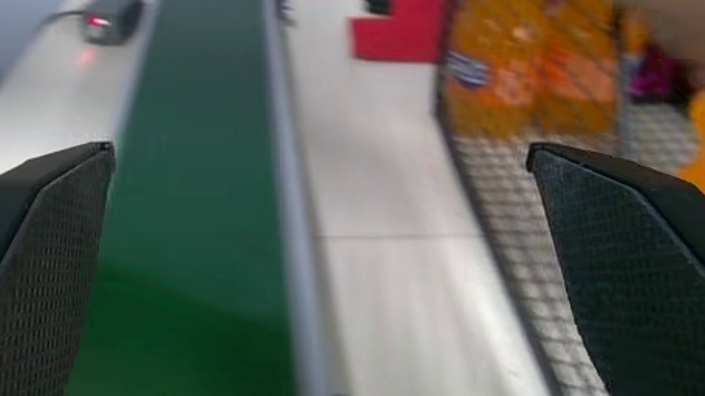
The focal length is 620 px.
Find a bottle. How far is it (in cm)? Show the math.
Pixel: (493, 61)
Endpoints: (451, 44), (539, 54)
Apparent span = √((539 − 451)² + (54 − 44)²) = 89 px
Actual span ≈ 5.6 cm
Distance from the camera = focal length × actual span ÷ apparent span = 620 × 5.6 ÷ 89 = 39.0 cm
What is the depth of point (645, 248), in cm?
7.3
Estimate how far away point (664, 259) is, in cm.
6.9
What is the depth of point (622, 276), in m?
0.077
